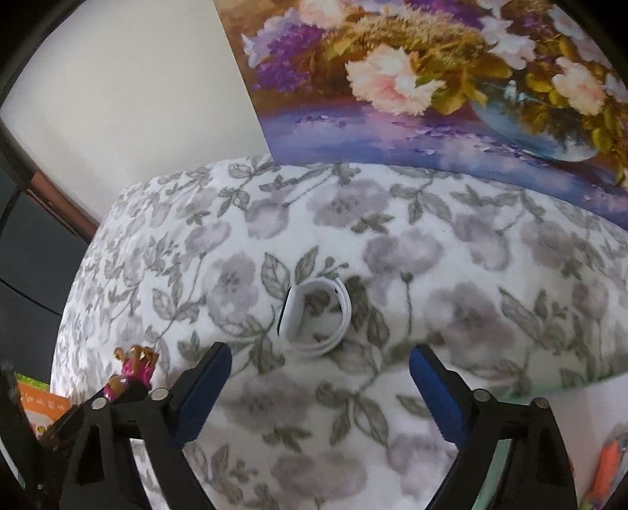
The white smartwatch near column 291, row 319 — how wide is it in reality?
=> 5 cm
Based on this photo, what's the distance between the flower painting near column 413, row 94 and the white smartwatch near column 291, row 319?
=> 22 cm
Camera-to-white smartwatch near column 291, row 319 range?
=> 16 cm
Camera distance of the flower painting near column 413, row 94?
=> 16 cm
